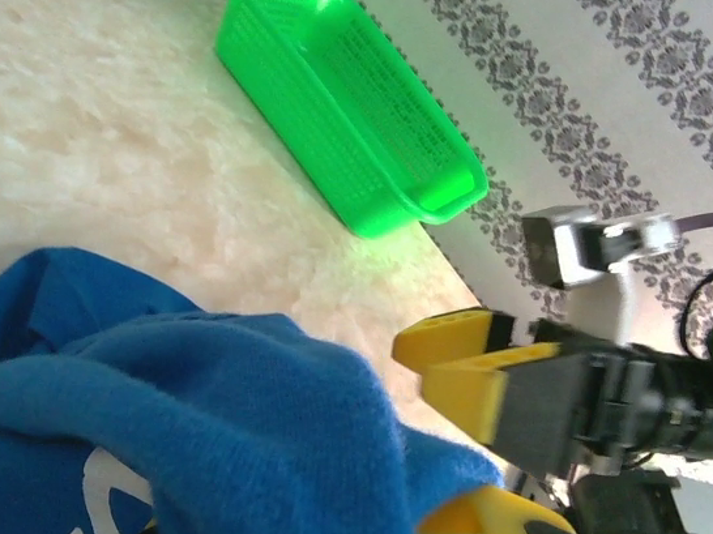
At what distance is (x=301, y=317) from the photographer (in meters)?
0.467

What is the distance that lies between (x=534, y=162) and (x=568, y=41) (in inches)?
5.86

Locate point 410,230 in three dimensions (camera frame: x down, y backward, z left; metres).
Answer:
(-0.048, -0.689, -0.072)

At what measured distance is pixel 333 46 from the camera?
29.47 inches

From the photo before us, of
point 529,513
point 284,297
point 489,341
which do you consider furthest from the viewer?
point 284,297

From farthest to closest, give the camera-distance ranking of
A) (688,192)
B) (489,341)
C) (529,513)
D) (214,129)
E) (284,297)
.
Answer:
(688,192) > (214,129) > (284,297) > (489,341) > (529,513)

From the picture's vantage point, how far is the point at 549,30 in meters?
0.629

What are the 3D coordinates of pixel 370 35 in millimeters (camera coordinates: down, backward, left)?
(-324, -724, -19)

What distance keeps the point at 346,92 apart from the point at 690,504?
0.633 m

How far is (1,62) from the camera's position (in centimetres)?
40.3

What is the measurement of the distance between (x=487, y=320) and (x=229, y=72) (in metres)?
0.456

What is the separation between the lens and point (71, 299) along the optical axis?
11.52 inches

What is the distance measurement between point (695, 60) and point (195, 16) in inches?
22.65

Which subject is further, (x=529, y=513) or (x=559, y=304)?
(x=559, y=304)

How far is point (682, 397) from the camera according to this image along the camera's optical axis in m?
0.253

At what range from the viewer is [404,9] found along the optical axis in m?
0.709

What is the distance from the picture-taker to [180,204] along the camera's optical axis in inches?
17.55

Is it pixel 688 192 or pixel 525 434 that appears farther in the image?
pixel 688 192

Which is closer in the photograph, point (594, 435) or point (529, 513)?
point (529, 513)

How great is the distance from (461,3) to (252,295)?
486 millimetres

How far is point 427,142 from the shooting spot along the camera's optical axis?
728mm

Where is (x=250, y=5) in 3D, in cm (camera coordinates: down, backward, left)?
(-26.5, -52.3, 10.8)

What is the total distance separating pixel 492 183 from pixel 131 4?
19.43 inches
